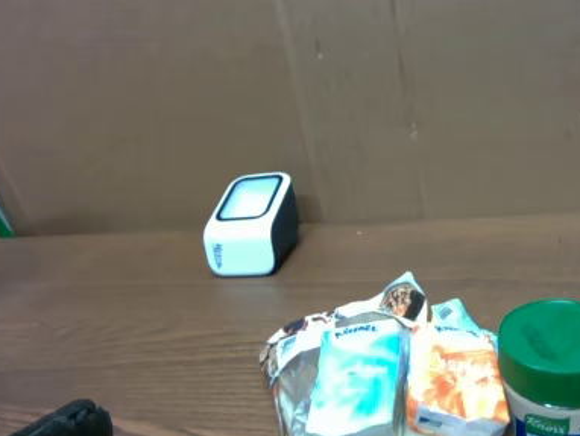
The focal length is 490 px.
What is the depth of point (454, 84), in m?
0.558
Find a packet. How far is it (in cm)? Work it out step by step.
Position in the image: (454, 388)
Opposite edges: (410, 375), (498, 375)
Apparent size = 498 - 410 = 88 px
Physical size ~ 4.9 cm
Depth = focal length * physical size / apparent size = 490 * 4.9 / 88 = 27.3 cm
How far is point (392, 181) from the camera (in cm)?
63.8
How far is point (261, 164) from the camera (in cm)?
69.2
